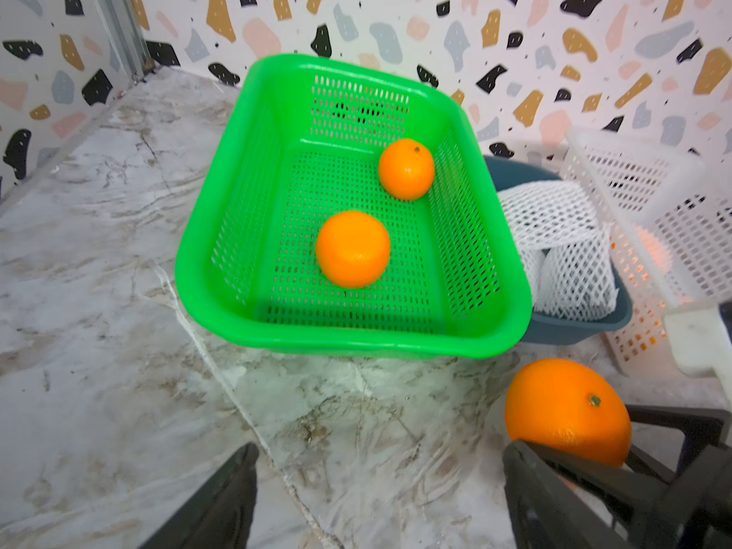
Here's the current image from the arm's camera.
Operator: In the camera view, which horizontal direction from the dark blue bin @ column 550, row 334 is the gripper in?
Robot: Left.
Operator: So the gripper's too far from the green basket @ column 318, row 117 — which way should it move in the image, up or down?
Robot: Up.
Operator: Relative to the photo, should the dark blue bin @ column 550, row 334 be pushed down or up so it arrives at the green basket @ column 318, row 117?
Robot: Up.
